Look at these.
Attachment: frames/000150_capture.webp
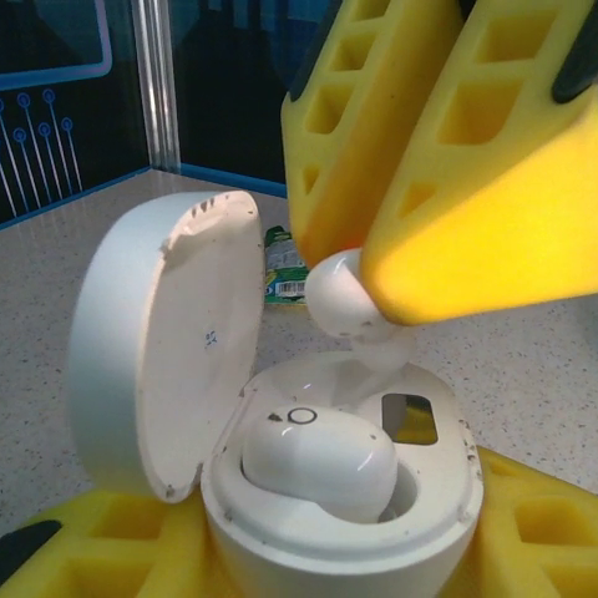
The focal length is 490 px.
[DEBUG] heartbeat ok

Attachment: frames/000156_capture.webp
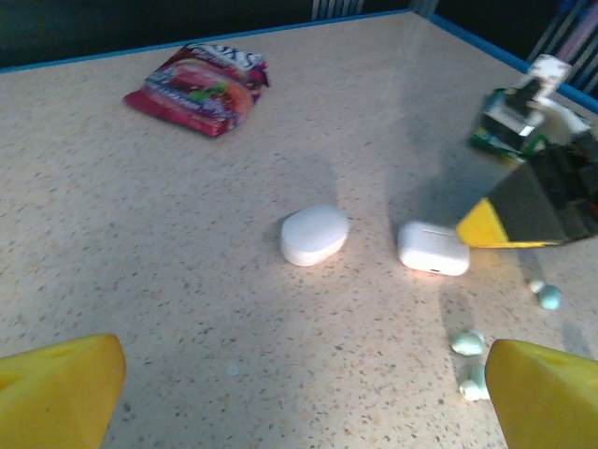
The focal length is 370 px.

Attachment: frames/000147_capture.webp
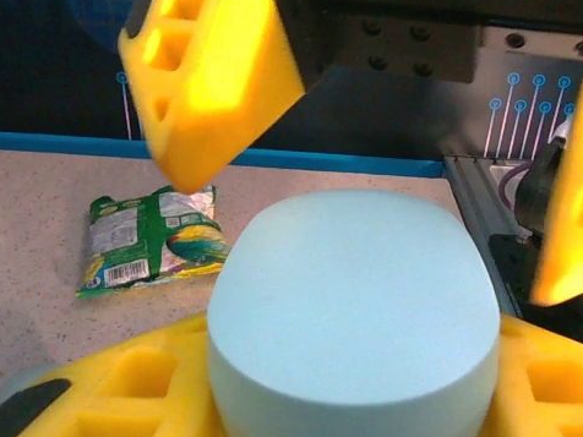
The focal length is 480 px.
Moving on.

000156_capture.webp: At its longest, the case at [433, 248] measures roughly six centimetres.
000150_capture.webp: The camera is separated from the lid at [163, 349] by six centimetres.
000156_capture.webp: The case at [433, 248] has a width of four centimetres.
